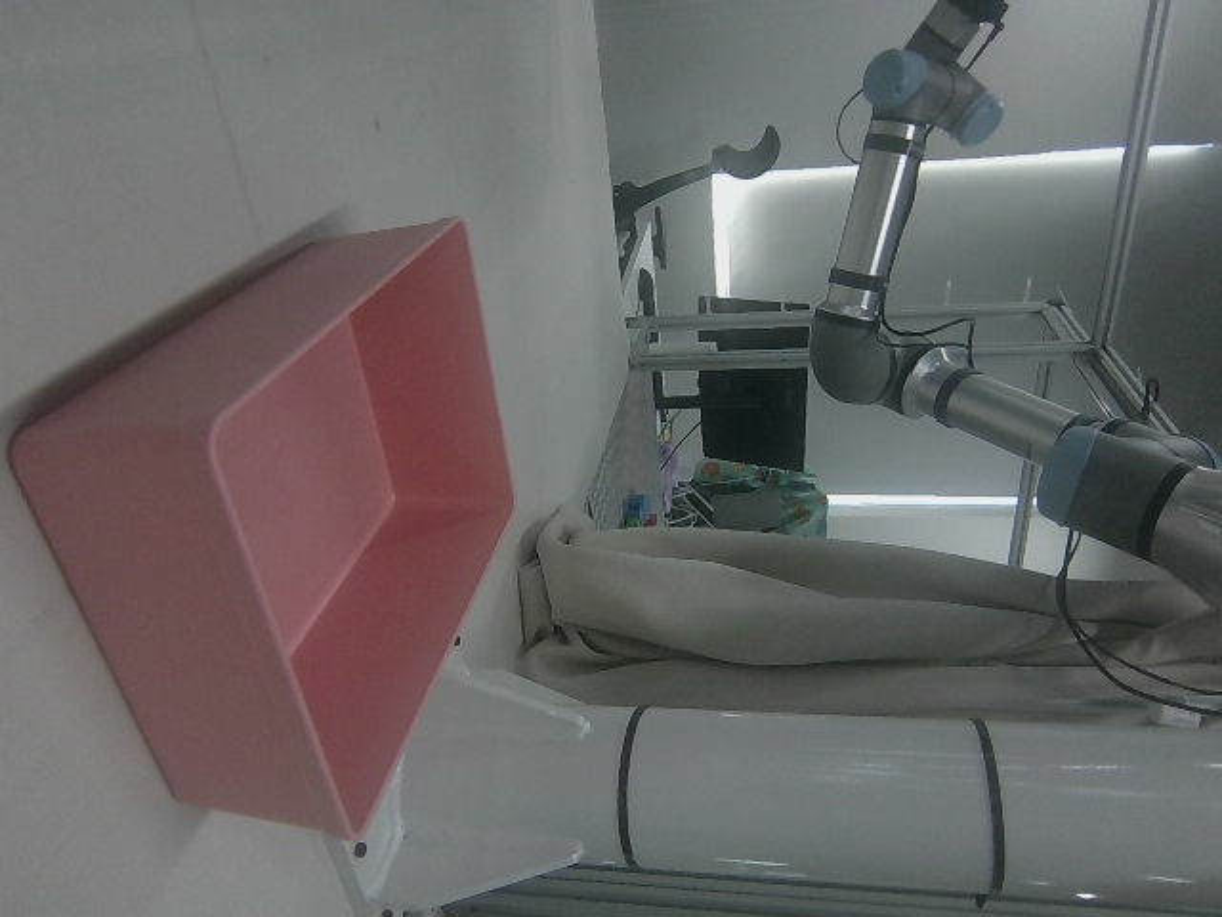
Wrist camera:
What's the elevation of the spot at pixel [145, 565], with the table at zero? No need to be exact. Its height is 2 inches.
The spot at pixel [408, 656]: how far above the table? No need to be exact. Its height is 3 inches.
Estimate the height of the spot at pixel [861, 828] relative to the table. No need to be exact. Its height is 14 inches.
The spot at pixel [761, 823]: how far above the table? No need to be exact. It's 12 inches up.
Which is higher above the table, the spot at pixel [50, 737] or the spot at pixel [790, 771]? It's the spot at pixel [790, 771].
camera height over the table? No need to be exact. It's 12 inches up.
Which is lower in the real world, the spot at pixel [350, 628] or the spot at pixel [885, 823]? It's the spot at pixel [350, 628].
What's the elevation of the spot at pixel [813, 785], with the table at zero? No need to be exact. It's 13 inches up.
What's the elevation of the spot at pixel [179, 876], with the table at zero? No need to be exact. It's 0 inches up.
